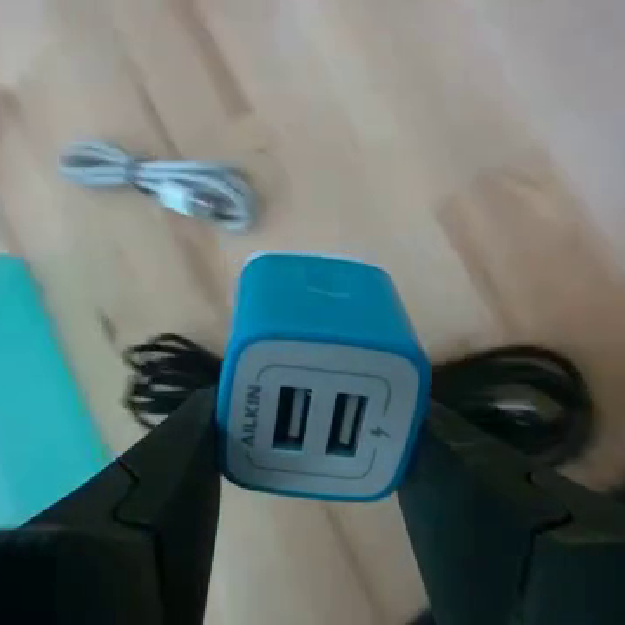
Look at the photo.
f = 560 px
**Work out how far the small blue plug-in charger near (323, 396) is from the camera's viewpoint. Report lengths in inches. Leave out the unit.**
3.6

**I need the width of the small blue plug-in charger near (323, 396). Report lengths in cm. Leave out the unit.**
3.3

